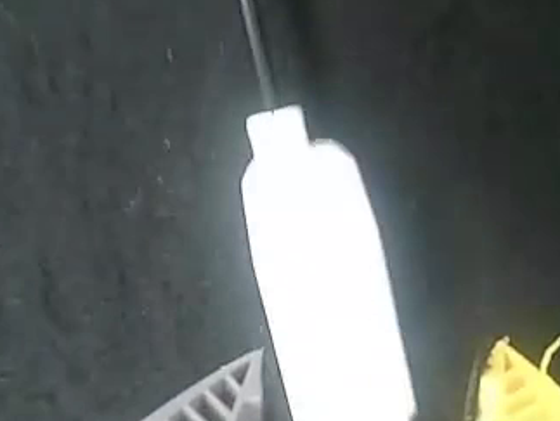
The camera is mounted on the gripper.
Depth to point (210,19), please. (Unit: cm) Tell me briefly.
Roughly 15.6cm from the viewpoint.

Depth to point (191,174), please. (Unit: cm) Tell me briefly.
Roughly 16.0cm from the viewpoint.

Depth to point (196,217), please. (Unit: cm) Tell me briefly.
Roughly 16.1cm from the viewpoint.

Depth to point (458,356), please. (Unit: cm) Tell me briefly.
Roughly 16.0cm from the viewpoint.

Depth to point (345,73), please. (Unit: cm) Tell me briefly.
Roughly 15.5cm from the viewpoint.

